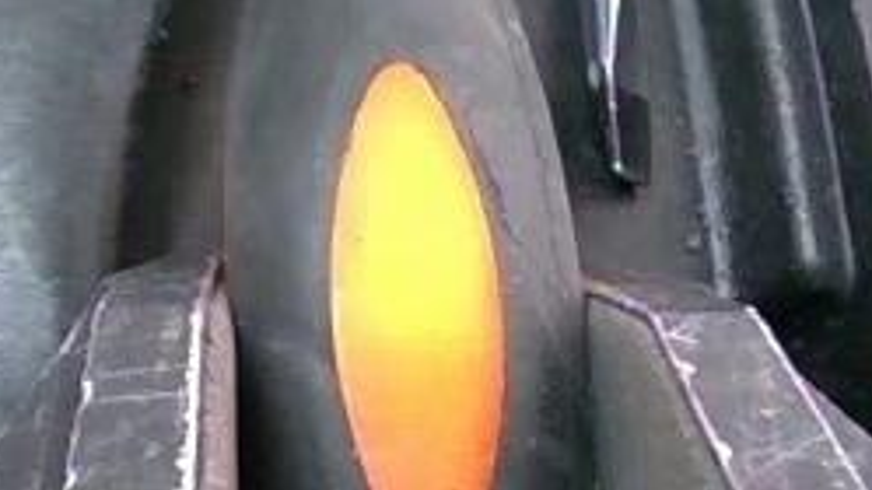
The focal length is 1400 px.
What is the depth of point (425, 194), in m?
0.085
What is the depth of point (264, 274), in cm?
8.7
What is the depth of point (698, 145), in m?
0.127
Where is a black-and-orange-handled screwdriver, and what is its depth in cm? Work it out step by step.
Location: (400, 236)
Edge pixels: (237, 99), (545, 94)
Apparent size = √((545 - 237)² + (99 - 94)²) = 308 px
Real size ≈ 2.0 cm
Distance = focal length × real size / apparent size = 1400 × 2.0 / 308 = 9.1 cm
